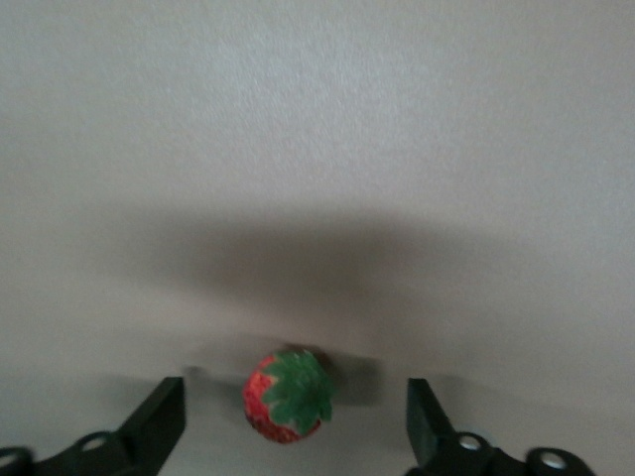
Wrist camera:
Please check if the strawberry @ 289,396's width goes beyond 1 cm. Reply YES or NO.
YES

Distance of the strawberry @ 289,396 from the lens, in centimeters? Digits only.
13.6

